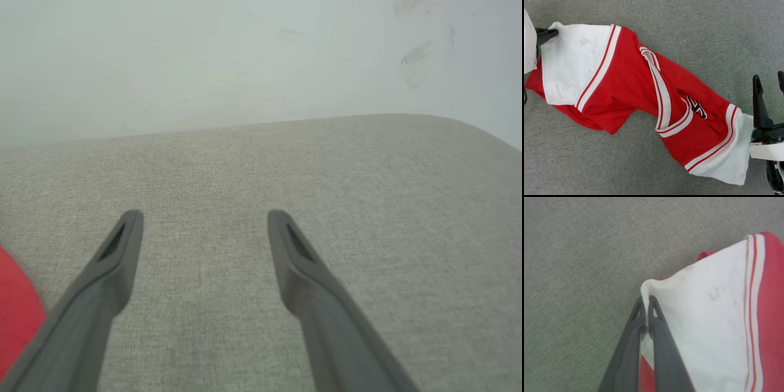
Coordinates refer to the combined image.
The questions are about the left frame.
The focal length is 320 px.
camera to the point at (243, 287) distance pls
1) 0.258 metres 2) 0.172 metres
2)
From where this photo was taken, how far away is the pale wall at (112, 50)?
1) 2.547 metres 2) 0.790 metres 3) 1.419 metres 4) 0.440 metres
4)
Estimate the distance that separates the pale wall at (112, 50) and the point at (31, 324).
1) 0.058 metres 2) 0.223 metres 3) 0.114 metres 4) 0.435 metres
4)
camera distance: the point at (483, 199) less than the point at (263, 273)?
1) No 2) Yes
1)
Next, the distance between the point at (243, 287) and the point at (263, 273).
0.016 metres
farther from camera: the point at (423, 316) or the point at (31, 324)?
1) the point at (423, 316) 2) the point at (31, 324)
1)
I'd like the distance from the camera to the point at (474, 228).
1) 0.471 metres 2) 0.226 metres
2)
In this picture, how far from the camera is the point at (337, 191)?
1) 0.250 metres 2) 0.377 metres
1)
